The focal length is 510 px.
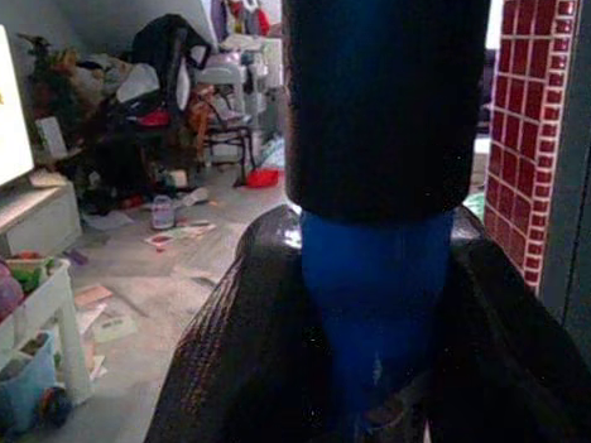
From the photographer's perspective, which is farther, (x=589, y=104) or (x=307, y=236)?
(x=589, y=104)

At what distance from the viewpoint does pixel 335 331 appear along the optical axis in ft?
0.222

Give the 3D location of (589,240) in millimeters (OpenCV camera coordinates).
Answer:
(387, 25, 660)

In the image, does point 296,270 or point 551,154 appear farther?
point 551,154

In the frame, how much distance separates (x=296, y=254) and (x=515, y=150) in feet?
2.455

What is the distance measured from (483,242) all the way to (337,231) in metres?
0.032

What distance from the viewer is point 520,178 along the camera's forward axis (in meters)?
0.731

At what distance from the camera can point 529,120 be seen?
696 millimetres

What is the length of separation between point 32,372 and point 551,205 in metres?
1.321

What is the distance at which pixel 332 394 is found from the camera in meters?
0.072

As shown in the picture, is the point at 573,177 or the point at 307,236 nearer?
the point at 307,236

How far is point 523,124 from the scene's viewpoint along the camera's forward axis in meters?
0.714

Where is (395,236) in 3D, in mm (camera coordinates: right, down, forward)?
(12, 2, 62)

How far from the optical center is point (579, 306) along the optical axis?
0.701m

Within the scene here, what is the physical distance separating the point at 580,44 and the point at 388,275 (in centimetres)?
64.0

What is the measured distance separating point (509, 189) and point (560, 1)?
0.273 meters

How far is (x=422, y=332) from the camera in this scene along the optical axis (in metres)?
0.069

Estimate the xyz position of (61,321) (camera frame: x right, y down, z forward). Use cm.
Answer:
(-60.8, 25.8, 138.9)

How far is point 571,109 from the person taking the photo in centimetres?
60.3

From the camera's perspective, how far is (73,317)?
4.671 ft
